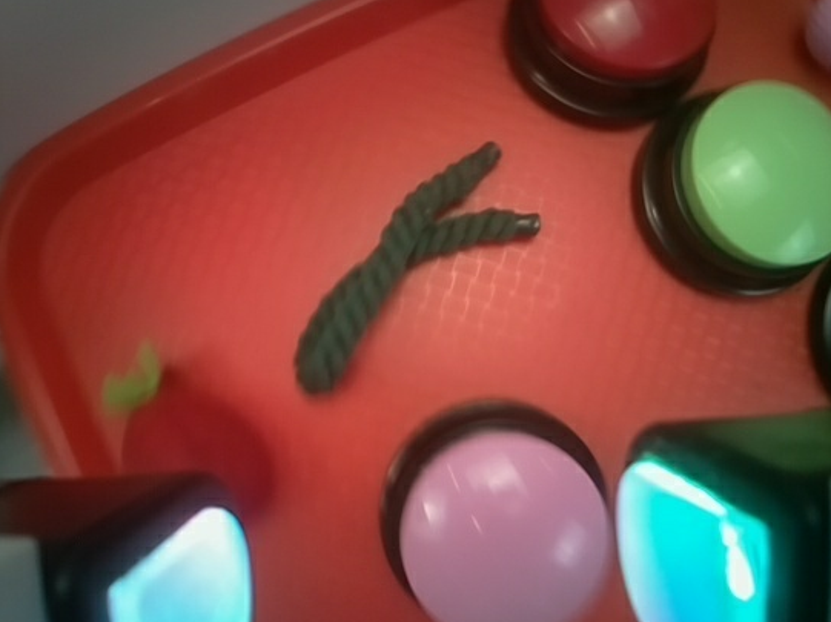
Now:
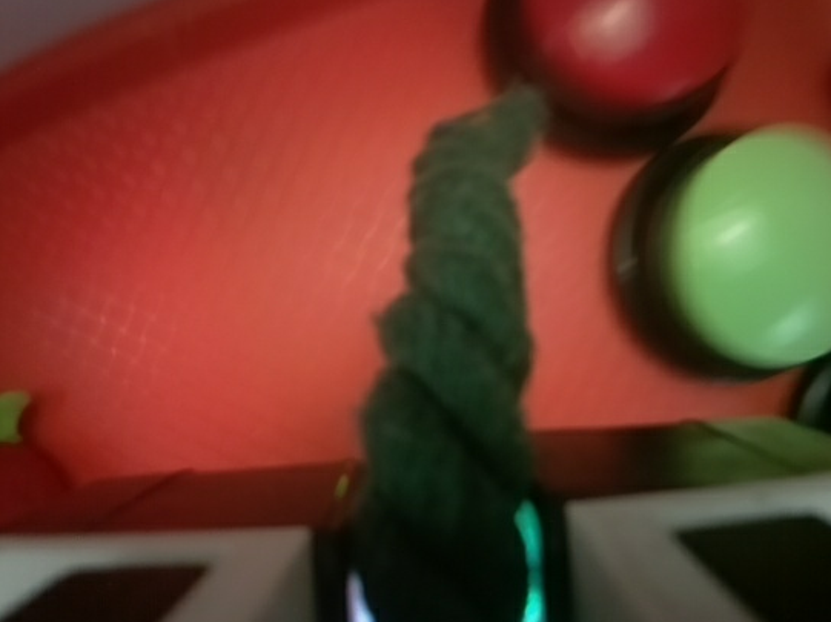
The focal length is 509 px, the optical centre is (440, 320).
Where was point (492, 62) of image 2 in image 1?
[516, 62]
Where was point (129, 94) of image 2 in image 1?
[220, 122]
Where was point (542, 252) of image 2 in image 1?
[579, 211]
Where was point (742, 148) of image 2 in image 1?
[729, 100]
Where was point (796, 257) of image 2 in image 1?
[790, 180]
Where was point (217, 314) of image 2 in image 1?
[314, 294]
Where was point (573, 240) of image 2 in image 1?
[603, 198]
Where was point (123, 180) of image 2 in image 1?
[222, 193]
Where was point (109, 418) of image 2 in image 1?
[229, 395]
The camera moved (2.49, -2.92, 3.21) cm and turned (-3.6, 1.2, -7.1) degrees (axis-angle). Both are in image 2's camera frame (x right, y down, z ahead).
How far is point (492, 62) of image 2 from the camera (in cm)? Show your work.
Same point in image 1: (516, 62)
Lens distortion: small
With the camera's turn undone = (516, 62) rotated by (3.6, -1.2, 7.1) degrees = (542, 33)
Shift in x = 542 - 492 = 50 px
Pixels from centre = 542 - 440 = 102 px
Depth = (focal length * move right - pixels from centre * move ahead) / shift = (509 * 2.49 - 102 * 3.21) / 50 = (1267.41 - 327.42) / 50 = 939.99 / 50 = 18.8 cm
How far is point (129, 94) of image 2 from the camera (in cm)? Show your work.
Same point in image 1: (220, 122)
Lens distortion: too large to triangulate
Estimated depth ≈ 17.7 cm
